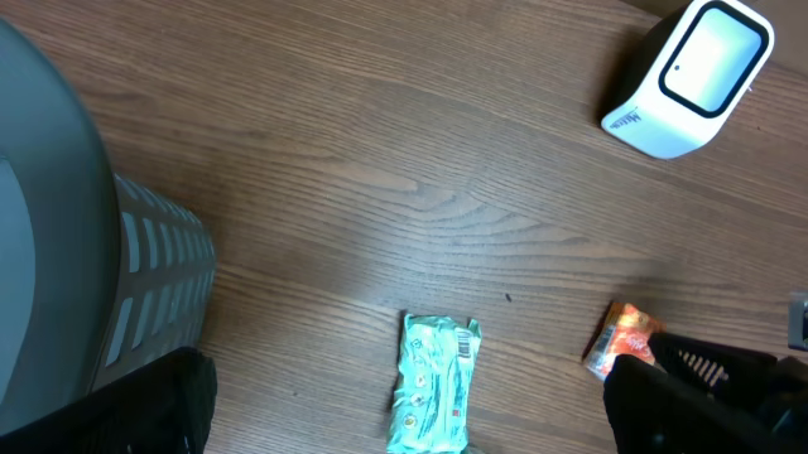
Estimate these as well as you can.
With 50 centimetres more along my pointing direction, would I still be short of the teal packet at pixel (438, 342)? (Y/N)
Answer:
N.
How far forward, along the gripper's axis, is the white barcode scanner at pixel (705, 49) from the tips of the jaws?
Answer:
12.6 inches from the fingertips.
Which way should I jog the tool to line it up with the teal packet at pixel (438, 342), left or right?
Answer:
The answer is right.
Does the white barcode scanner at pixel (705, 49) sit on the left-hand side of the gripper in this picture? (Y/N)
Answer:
N.
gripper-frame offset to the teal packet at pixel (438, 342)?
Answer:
Using the gripper's own axes, the move from the fingertips to the teal packet at pixel (438, 342) is 1.2 inches to the right, 7.2 inches down and 8.5 inches forward.
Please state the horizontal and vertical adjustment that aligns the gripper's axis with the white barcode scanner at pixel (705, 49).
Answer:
It's 10.3 inches to the right and 2.2 inches up in the gripper's frame.
